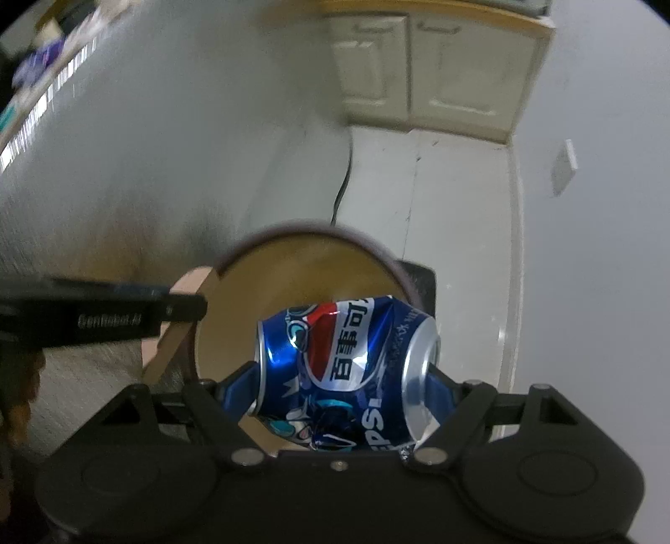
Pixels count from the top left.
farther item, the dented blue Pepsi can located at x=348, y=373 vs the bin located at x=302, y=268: The bin
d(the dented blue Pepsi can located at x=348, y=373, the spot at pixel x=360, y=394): 1.0 centimeters
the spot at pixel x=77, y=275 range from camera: 20.8 centimeters
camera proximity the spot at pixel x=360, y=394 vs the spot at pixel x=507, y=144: The spot at pixel x=360, y=394
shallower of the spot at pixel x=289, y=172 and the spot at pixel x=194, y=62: The spot at pixel x=194, y=62
